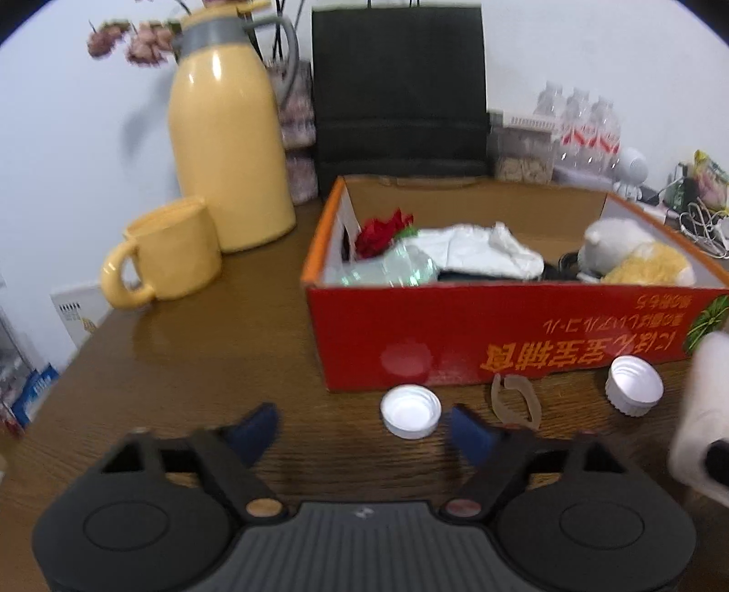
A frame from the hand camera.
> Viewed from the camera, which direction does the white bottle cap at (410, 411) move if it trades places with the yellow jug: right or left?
left
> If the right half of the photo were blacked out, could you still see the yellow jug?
yes
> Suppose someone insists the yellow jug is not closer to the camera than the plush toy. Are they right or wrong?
right
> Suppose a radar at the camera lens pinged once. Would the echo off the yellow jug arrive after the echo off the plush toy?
yes
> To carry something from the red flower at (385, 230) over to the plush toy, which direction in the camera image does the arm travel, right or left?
right
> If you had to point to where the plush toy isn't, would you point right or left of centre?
left
